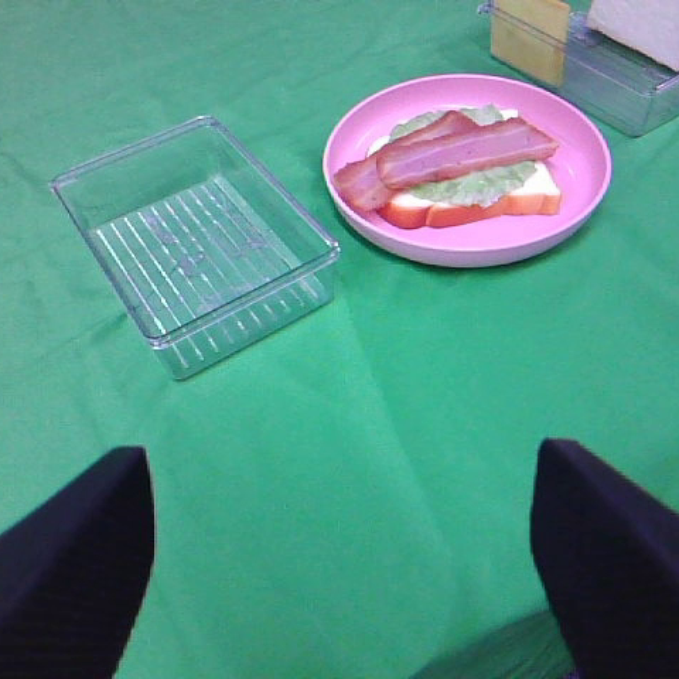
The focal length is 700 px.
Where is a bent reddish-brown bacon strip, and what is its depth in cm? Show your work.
Position in the image: (507, 142)
Endpoints: (376, 171), (546, 134)
Size in the image = √((546 - 376)² + (171 - 134)²) = 174 px
Physical size ≈ 13.5 cm
Distance from the camera = focal length · physical size / size in the image = 700 · 13.5 / 174 = 54.3 cm
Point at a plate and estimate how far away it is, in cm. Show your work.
Position in the image: (507, 239)
Endpoints: (323, 170), (610, 170)
Size in the image = 610 - 323 = 287 px
Physical size ≈ 20.8 cm
Distance from the camera = focal length · physical size / size in the image = 700 · 20.8 / 287 = 50.7 cm
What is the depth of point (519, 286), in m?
0.48
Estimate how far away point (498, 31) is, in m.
0.64
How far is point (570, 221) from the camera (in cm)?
47.3
